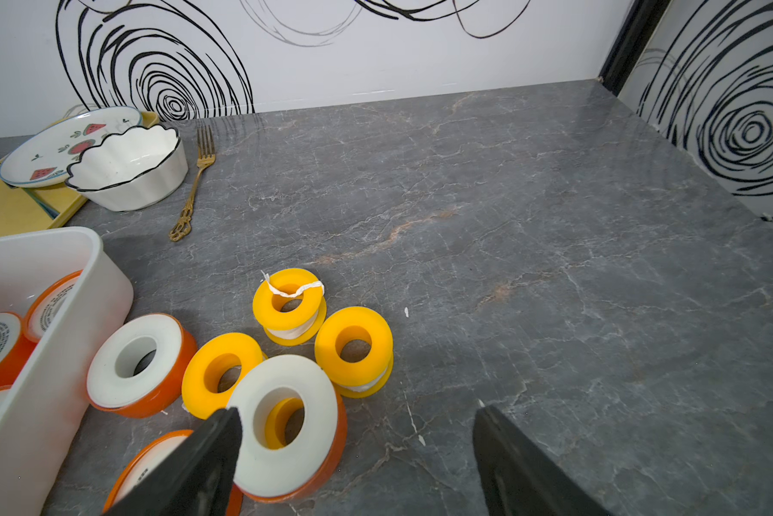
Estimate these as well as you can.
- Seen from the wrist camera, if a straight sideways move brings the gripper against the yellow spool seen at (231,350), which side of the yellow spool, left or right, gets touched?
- Right
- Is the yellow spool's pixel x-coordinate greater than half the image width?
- No
